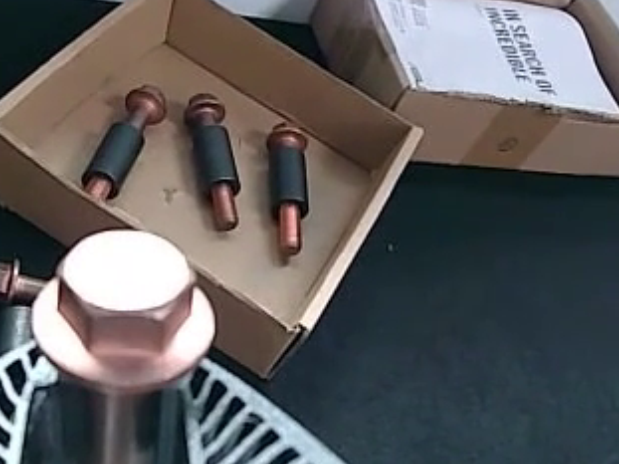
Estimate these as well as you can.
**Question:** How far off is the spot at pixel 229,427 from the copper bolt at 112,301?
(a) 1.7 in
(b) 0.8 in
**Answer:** (b)

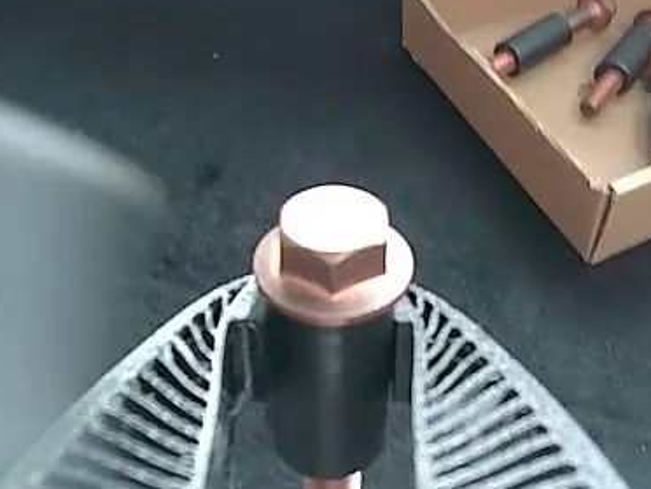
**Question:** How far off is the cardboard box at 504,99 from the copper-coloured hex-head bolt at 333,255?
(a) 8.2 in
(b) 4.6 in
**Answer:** (a)

